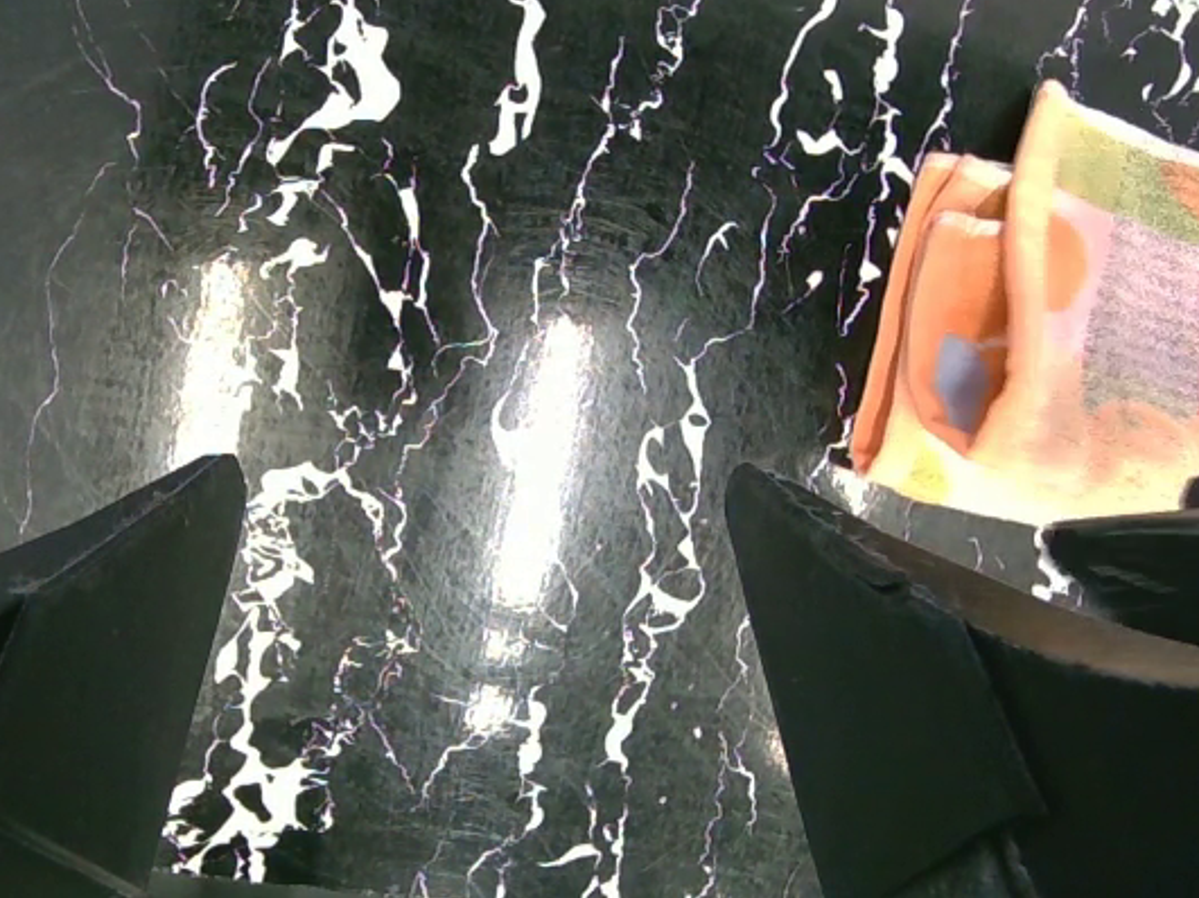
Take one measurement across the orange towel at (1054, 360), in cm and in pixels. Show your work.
True size ≈ 15.1 cm
Edges: (1016, 519), (1113, 117)
Apparent size = √((1113 − 1016)² + (519 − 117)²) = 414 px
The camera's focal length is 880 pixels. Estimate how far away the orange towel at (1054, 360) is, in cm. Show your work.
Distance from the camera = focal length × true size ÷ apparent size = 880 × 15.1 ÷ 414 = 32.1 cm
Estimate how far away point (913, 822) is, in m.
0.085
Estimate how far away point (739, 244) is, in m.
0.310
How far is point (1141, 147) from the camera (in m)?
0.320
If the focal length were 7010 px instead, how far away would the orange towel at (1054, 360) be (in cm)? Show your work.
Distance from the camera = focal length × true size ÷ apparent size = 7010 × 15.1 ÷ 414 = 255.7 cm
